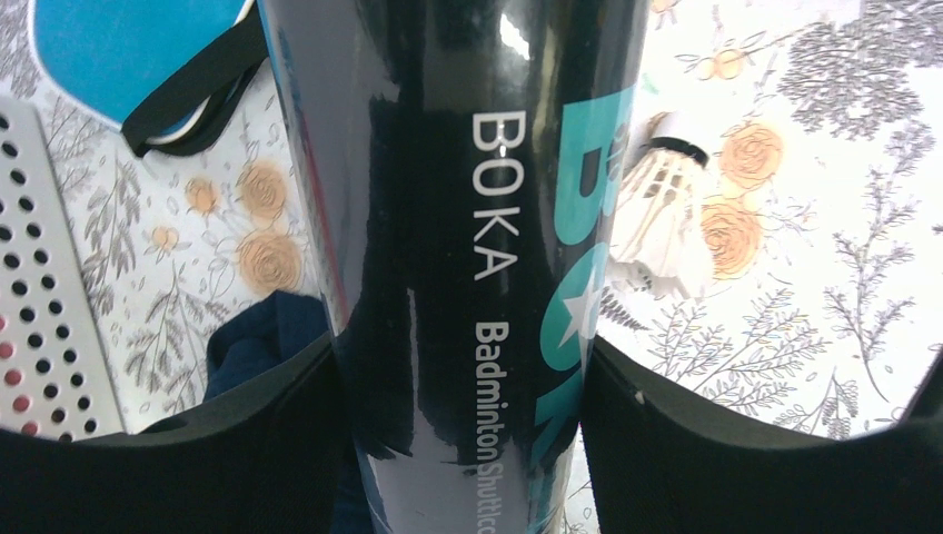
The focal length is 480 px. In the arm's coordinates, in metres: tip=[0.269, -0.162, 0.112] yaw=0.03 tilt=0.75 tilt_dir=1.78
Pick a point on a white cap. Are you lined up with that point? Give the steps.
White cap: pixel (678, 127)
Spot straight below the gripper: (467, 332)
Error right in the picture ≈ 0.078 m
Error up in the picture ≈ 0.072 m
Picture right, in the arm's axes = (cos(yaw), sin(yaw)) = (cos(0.03), sin(0.03)) = (1.000, 0.030)
Picture up, in the arm's axes = (-sin(yaw), cos(yaw)) = (-0.030, 1.000)
Move = error right × picture right + error up × picture up = 0.078 × (1.000, 0.030) + 0.072 × (-0.030, 1.000) = (0.076, 0.074) m
Target = tip + move = (0.269, -0.162) + (0.076, 0.074) = (0.345, -0.088) m
Distance to move = √(0.076² + 0.074²) = 0.106 m
Lined up (within 0.02 m)? 0.106 ≥ 0.02, so no
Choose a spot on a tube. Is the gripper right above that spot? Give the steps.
Tube: pixel (456, 99)
Spot straight below the gripper: (467, 332)
Error right in the picture ≈ 0.013 m (measured in the arm's xy plane; from this camera angle, the point appears left of the landing spot)
Error up in the picture ≈ 0.053 m
Picture right, in the arm's axes = (cos(yaw), sin(yaw)) = (cos(0.03), sin(0.03)) = (1.000, 0.030)
Picture up, in the arm's axes = (-sin(yaw), cos(yaw)) = (-0.030, 1.000)
Move = error right × picture right + error up × picture up = 0.013 × (1.000, 0.030) + 0.053 × (-0.030, 1.000) = (0.011, 0.053) m
Target = tip + move = (0.269, -0.162) + (0.011, 0.053) = (0.280, -0.109) m
Distance to move = √(0.011² + 0.053²) = 0.054 m
Lined up (within 0.02 m)? 0.054 ≥ 0.02, so no
